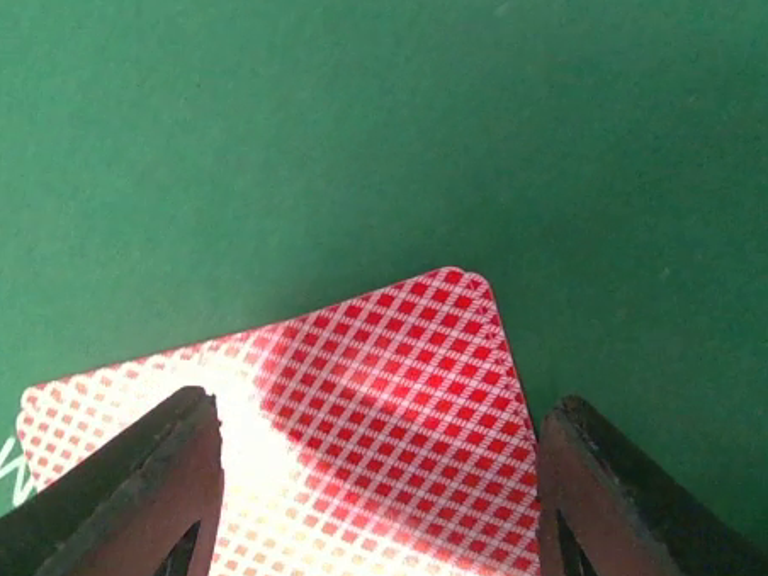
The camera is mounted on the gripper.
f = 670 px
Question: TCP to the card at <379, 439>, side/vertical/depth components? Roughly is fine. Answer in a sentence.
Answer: Using the gripper's own axes, the move from the fingertips to the card at <379, 439> is 1mm left, 6mm down and 5mm forward.

